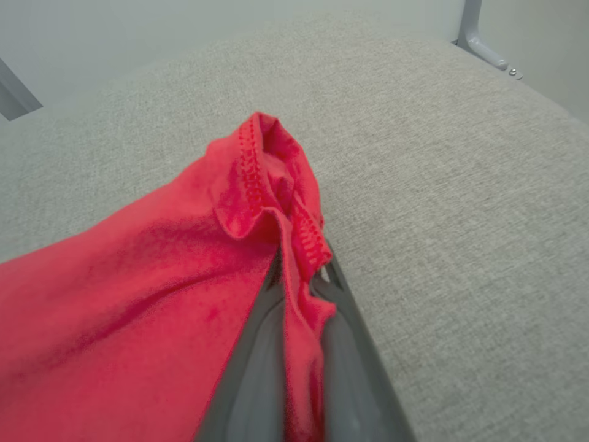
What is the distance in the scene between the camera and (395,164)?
167 millimetres

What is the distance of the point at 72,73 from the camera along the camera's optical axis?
53.2 cm

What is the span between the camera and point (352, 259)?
136 mm

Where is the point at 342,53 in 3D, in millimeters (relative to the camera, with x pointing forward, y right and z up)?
(256, 41, 142)

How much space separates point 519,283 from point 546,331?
0.019 m

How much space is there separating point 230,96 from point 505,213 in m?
0.201

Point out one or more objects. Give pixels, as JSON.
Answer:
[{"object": "garment", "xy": [116, 295]}]

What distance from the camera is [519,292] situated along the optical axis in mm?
117

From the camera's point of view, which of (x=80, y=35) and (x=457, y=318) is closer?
(x=457, y=318)

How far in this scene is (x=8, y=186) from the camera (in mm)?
213

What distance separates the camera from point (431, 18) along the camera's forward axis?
0.705 meters

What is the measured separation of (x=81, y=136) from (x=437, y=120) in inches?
10.36

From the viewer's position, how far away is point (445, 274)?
0.127 metres

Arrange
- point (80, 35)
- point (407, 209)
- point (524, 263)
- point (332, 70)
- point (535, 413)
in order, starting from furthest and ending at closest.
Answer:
point (80, 35) → point (332, 70) → point (407, 209) → point (524, 263) → point (535, 413)

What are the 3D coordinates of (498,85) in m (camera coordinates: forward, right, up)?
(0.189, 0.130, 0.086)

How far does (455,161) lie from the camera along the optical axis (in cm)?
16.0

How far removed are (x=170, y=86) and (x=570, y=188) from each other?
0.955 ft

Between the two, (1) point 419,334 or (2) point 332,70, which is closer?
(1) point 419,334
